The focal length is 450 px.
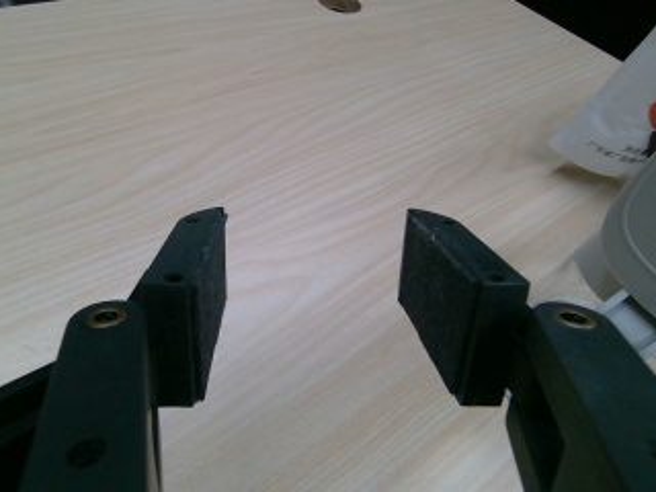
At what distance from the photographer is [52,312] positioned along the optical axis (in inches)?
8.27

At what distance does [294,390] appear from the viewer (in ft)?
0.708

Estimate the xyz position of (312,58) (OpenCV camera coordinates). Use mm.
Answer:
(-15, -172, 407)

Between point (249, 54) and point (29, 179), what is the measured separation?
218 mm

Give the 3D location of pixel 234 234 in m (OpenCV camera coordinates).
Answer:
(-0.057, -0.007, 0.265)

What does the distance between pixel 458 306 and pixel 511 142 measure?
343 mm

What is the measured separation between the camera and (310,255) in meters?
0.269

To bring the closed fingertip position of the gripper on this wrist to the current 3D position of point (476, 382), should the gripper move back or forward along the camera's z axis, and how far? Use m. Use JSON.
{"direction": "back", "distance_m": 0.027}

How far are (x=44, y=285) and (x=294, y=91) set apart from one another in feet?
0.801

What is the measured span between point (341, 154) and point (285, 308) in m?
0.139

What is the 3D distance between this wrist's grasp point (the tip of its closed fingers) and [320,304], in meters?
0.137

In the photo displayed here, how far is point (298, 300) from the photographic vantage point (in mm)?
247

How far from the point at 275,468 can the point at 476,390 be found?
13.6cm

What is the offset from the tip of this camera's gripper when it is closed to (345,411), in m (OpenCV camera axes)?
(0.009, 0.072, 0.102)

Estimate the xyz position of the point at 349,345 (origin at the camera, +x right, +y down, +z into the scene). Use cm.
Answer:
(1.1, 5.3, 23.8)

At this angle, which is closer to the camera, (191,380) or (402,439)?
(191,380)

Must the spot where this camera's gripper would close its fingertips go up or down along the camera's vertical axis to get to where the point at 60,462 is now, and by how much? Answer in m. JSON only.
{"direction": "down", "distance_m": 0.016}

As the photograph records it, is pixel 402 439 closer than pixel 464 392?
No

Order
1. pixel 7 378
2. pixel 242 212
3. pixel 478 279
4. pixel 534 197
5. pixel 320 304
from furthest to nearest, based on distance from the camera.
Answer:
pixel 534 197 → pixel 242 212 → pixel 320 304 → pixel 7 378 → pixel 478 279

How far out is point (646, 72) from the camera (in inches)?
11.95

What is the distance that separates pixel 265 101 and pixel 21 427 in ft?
1.062

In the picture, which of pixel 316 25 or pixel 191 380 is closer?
pixel 191 380

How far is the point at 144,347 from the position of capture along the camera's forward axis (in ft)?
0.215

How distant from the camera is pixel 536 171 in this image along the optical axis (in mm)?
372

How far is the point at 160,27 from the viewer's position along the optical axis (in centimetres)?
38.9

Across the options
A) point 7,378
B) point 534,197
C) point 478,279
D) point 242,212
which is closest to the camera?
point 478,279

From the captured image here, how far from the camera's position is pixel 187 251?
8.8cm
